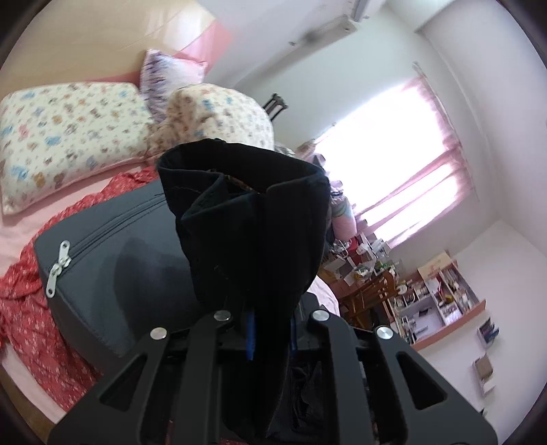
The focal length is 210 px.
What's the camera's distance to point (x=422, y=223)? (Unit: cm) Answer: About 232.2 cm from the camera.
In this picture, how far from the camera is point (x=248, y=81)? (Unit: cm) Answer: About 203.0 cm from the camera.
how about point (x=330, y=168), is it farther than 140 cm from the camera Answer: yes
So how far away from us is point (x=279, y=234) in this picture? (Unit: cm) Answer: The camera is 6.9 cm from point (x=279, y=234).
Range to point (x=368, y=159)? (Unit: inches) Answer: Estimated at 85.3 in.
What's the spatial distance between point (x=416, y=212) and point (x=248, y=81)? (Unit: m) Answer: My estimate is 2.644 m.
